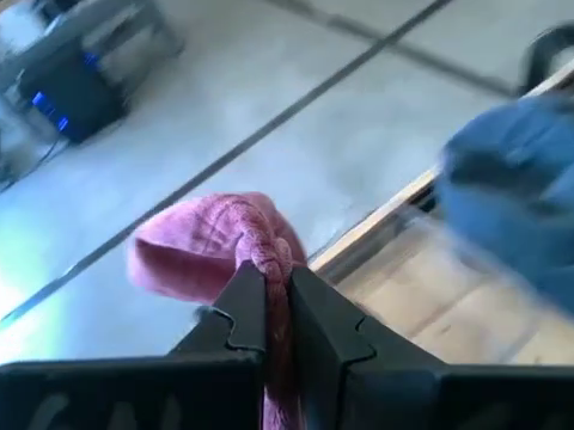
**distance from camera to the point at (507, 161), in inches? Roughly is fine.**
16

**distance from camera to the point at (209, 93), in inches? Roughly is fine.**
101

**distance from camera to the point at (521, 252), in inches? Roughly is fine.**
15

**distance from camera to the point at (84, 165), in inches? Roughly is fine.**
101

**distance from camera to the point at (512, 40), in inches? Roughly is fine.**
75

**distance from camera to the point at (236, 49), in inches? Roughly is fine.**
110

